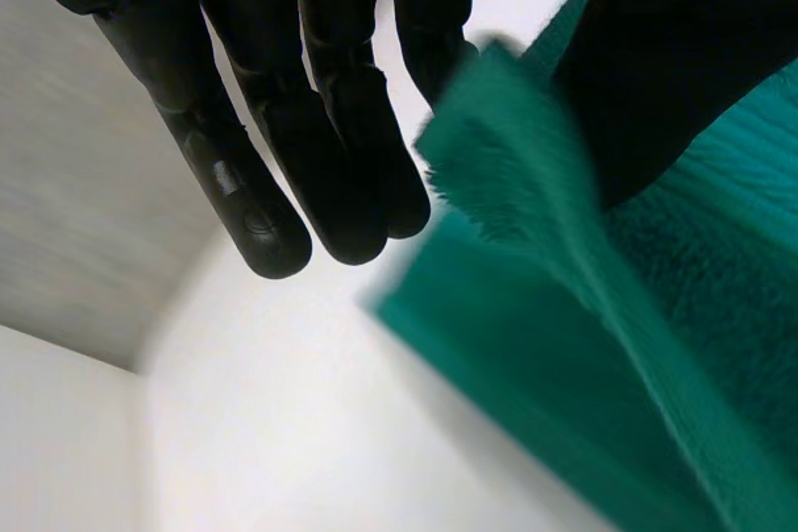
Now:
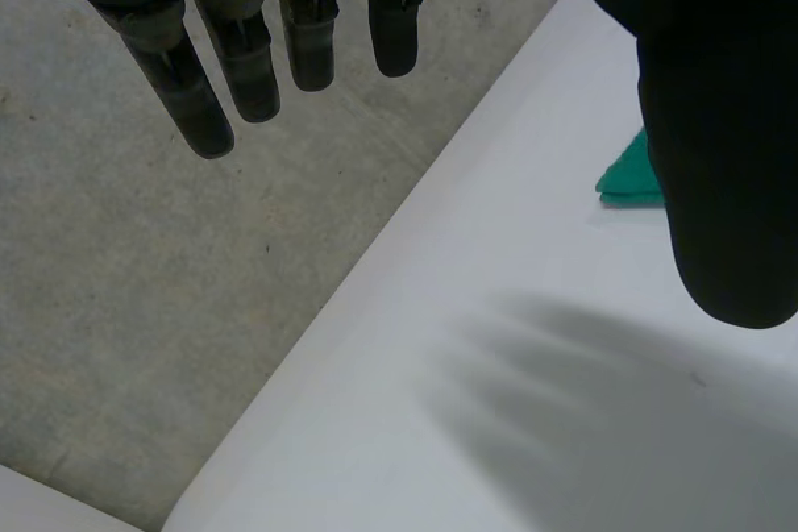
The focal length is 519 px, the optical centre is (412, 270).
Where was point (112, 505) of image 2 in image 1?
[70, 337]
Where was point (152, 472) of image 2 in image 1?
[108, 304]
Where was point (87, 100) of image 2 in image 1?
out of view
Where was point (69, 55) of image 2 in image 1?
out of view
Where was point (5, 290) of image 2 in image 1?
out of view
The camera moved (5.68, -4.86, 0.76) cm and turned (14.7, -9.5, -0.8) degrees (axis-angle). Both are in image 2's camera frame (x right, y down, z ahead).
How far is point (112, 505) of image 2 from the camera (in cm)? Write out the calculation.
Match in image 1: (70, 337)
Lens distortion: small
With the camera's turn undone = (70, 337) rotated by (-14.7, 9.5, 0.8) degrees = (164, 463)
Disparity in x = 164 - 112 = 52 px
Pixels from centre = 164 - 412 = -248 px
Depth = (focal length * move right - pixels from centre * move ahead) / disparity = (519 * 5.68 - (-248) * 0.76) / 52 = (2947.92 - (-188.48)) / 52 = 3136.4 / 52 = 60.3 cm
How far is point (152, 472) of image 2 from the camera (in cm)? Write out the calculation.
Match in image 1: (108, 304)
Lens distortion: small
With the camera's turn undone = (108, 304) rotated by (-14.7, 9.5, 0.8) degrees = (202, 431)
Disparity in x = 202 - 152 = 50 px
Pixels from centre = 202 - 412 = -210 px
Depth = (focal length * move right - pixels from centre * move ahead) / disparity = (519 * 5.68 - (-210) * 0.76) / 50 = (2947.92 - (-159.6)) / 50 = 3107.52 / 50 = 62.2 cm
